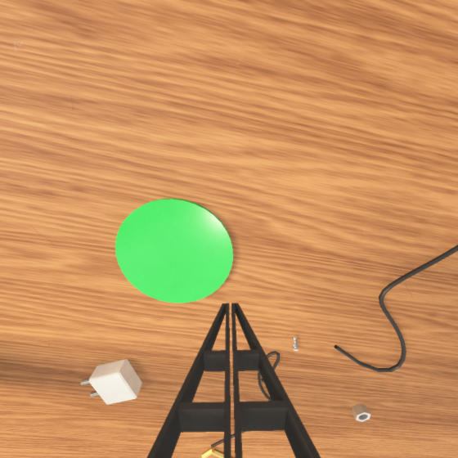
What is the forward (approach-axis) distance from the jaw tips to the nut?

6.4 centimetres

Are your fingers closer to the bolt or the charger?

The bolt

In the tool frame, what is the left/right and up/down move toward the nut?

Right: 15.4 centimetres / down: 21.3 centimetres

Relative to the TCP, is the coaster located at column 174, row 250 off to the right?

No

how far do the fingers have to go forward to get to the coaster

6.3 centimetres

In the wrist camera's image, what's the vertical gap between point column 310, row 8 and the gripper's pointing direction?

Up: 14.4 centimetres

